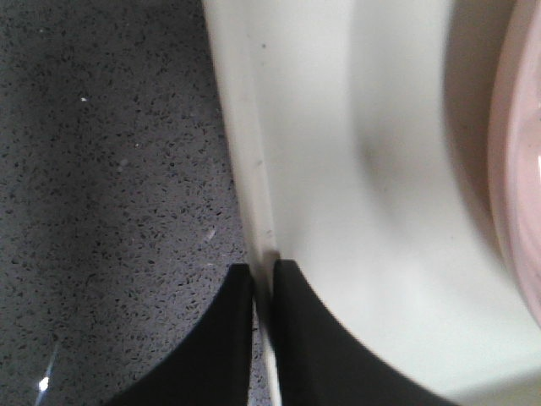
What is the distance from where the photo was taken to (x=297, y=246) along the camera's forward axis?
140mm

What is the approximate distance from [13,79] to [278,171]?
0.16 metres

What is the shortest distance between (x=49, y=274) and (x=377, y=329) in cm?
16.4

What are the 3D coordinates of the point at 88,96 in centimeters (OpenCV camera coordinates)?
(-8.8, -4.5, 21.6)

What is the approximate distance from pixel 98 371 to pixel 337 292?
0.15 m

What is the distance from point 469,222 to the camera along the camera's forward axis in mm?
146

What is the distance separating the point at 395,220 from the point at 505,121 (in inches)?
1.76

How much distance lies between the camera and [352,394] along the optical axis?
61 mm

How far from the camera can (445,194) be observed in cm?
14.2

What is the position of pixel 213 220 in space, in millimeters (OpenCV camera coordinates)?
(-25, 20, 226)

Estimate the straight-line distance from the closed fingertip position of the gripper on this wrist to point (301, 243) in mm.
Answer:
26

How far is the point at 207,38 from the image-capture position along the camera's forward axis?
0.22 m

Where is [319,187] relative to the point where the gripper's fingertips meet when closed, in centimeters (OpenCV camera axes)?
(1.9, -2.9, 1.5)

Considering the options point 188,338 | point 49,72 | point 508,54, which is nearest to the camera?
point 188,338

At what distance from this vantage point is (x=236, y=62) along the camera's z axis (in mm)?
131

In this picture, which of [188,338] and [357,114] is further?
[357,114]

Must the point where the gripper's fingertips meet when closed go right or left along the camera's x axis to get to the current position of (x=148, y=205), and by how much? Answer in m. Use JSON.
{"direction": "left", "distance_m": 0.059}

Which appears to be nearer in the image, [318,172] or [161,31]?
[318,172]

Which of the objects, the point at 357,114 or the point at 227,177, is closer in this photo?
the point at 357,114

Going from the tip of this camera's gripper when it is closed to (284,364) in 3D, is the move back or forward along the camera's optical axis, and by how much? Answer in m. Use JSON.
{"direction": "back", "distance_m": 0.031}

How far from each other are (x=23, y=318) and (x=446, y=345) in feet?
0.66

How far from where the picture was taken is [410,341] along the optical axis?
0.16 meters

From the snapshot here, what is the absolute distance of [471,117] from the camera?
0.435ft

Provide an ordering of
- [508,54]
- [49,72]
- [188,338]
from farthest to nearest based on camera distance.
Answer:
[49,72] → [508,54] → [188,338]

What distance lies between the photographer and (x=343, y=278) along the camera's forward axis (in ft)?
0.48

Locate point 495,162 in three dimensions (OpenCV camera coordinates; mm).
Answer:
(73, -6, 130)

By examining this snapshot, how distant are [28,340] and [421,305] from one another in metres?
0.19
